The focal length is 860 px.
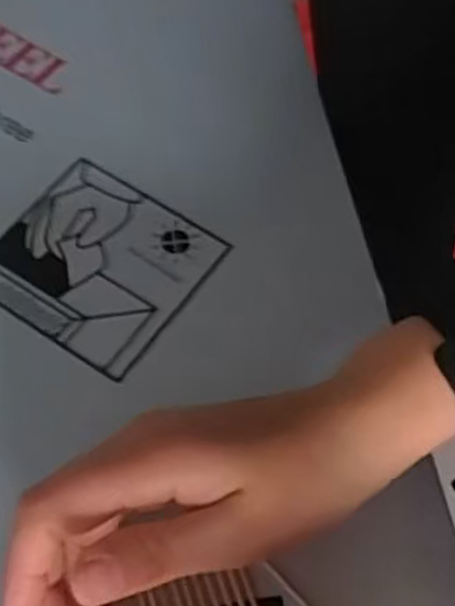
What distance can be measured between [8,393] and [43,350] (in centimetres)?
2.4

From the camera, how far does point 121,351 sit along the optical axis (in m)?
0.37

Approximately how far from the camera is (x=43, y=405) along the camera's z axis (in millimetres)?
362

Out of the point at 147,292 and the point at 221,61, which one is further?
the point at 221,61

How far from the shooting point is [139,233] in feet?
1.34

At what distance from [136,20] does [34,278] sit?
0.18 meters

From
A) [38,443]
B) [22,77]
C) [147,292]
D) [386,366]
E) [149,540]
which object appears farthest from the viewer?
[22,77]

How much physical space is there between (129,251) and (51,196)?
0.166 ft

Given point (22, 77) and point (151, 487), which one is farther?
point (22, 77)

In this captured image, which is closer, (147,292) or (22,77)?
(147,292)

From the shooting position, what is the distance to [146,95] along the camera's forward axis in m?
0.47

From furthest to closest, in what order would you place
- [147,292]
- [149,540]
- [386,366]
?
1. [147,292]
2. [386,366]
3. [149,540]

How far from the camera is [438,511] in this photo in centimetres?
33.9

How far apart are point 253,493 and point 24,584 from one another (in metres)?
0.08

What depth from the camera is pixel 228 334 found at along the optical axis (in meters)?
0.38

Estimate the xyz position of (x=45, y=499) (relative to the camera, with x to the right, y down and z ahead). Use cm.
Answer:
(-5.7, 6.1, 26.0)

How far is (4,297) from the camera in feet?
1.27

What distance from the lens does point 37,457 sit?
35.0 centimetres

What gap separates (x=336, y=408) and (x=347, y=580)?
7.8cm

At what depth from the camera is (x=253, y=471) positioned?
26.2cm

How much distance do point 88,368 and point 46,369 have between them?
0.02 metres

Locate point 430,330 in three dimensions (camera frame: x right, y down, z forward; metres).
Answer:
(0.069, 0.010, 0.293)

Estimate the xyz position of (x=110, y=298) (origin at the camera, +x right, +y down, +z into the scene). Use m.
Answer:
(-0.053, -0.001, 0.388)
